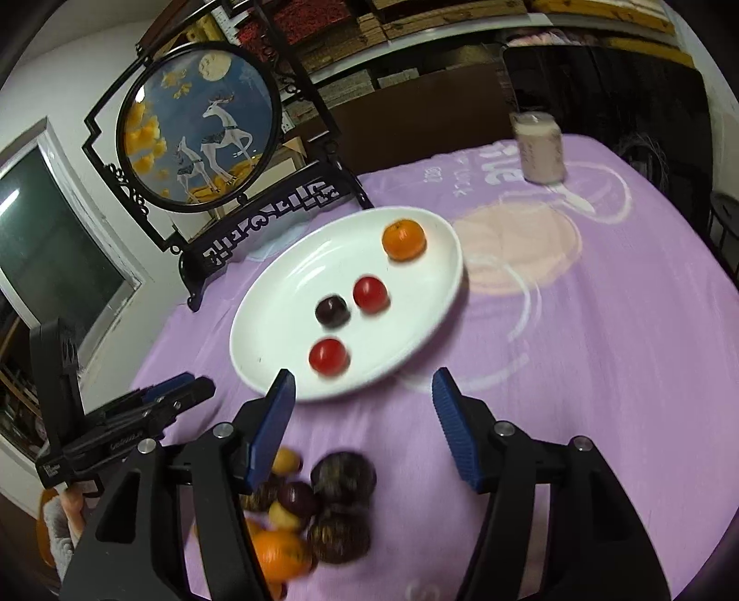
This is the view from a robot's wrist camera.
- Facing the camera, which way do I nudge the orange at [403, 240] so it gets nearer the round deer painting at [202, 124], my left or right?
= right
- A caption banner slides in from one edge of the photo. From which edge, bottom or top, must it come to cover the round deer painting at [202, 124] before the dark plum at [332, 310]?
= top
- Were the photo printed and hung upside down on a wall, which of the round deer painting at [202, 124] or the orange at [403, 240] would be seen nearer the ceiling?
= the orange
